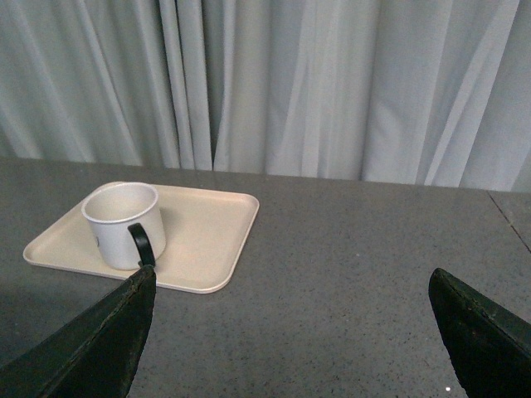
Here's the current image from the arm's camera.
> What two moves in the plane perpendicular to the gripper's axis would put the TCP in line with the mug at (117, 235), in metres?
Left by 0.192 m / down by 0.169 m
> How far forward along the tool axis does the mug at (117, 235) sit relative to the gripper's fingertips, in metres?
Approximately 0.255 m
